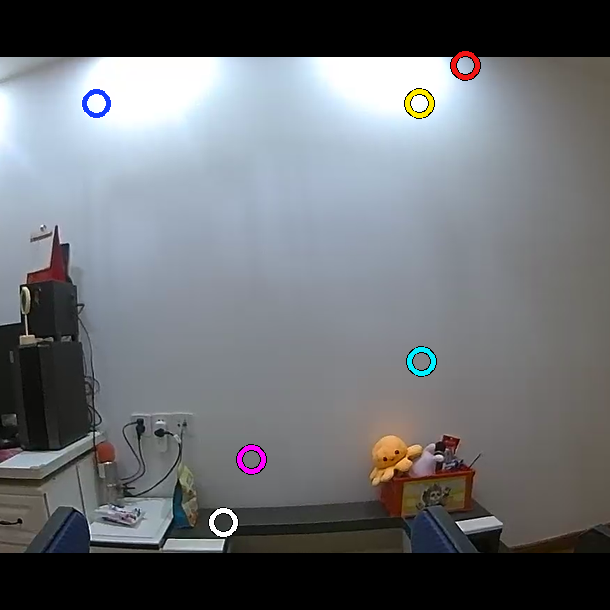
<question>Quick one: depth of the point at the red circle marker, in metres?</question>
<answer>Approximately 1.83 m.</answer>
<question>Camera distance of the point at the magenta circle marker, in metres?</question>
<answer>Approximately 1.52 m.</answer>
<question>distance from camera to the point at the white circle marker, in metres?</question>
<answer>Approximately 1.36 m.</answer>
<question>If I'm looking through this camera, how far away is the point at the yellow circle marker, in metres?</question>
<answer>Approximately 1.76 m.</answer>
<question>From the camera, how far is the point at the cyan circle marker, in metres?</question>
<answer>Approximately 1.62 m.</answer>
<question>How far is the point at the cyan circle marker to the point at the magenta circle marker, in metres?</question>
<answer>Approximately 0.75 m.</answer>
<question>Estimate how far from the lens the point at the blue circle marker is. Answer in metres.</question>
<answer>Approximately 1.65 m.</answer>
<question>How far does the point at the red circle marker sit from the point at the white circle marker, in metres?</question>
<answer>Approximately 2.32 m.</answer>
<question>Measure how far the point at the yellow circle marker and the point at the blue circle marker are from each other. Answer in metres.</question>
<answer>Approximately 1.42 m.</answer>
